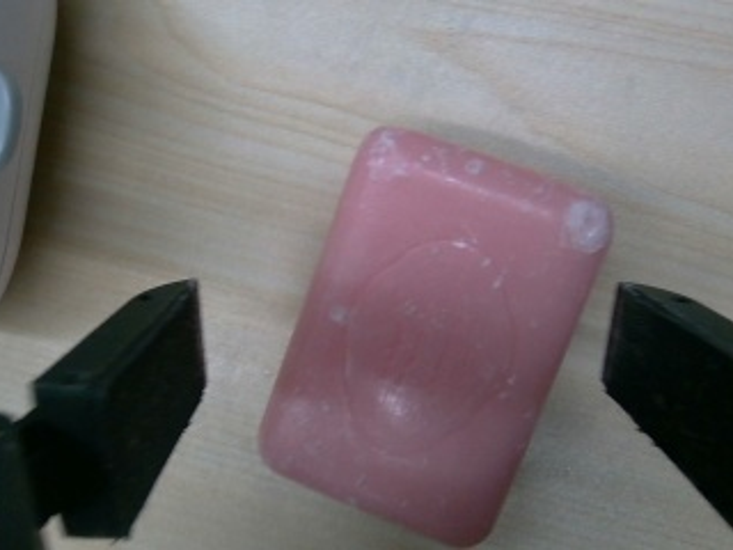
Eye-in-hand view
**Is the pink soap bar's width under 2.5 cm?**
No

**For this image, determine the depth of the pink soap bar.**
9.5 cm or so.

**What does the pink soap bar measure lengthwise?**
Approximately 7.5 cm.

